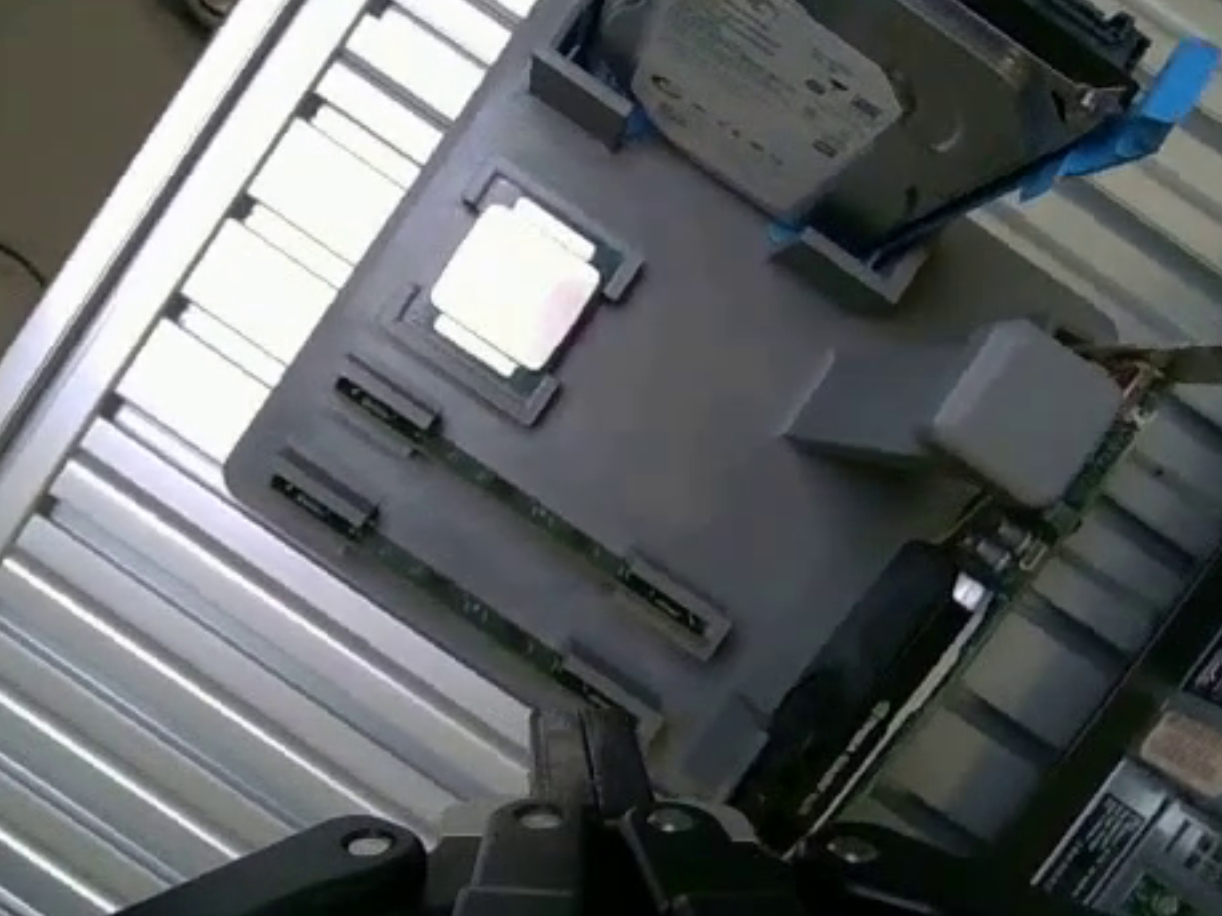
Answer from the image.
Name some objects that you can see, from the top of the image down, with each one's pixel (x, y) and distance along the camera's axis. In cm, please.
green RAM stick: [419, 430], 31.9 cm
green RAM stick: [427, 579], 34.1 cm

